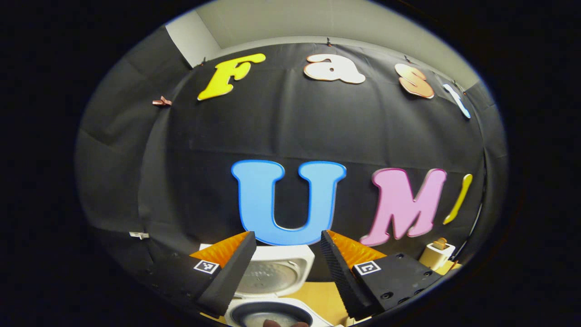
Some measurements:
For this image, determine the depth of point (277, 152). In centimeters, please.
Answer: Around 42.3 centimeters
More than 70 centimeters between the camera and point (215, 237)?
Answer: No
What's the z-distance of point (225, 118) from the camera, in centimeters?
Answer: Around 45.7 centimeters
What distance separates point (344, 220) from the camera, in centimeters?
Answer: Around 38.2 centimeters
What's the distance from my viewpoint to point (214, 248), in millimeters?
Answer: Around 94 millimeters
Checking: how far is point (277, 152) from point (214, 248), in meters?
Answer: Around 0.354 meters
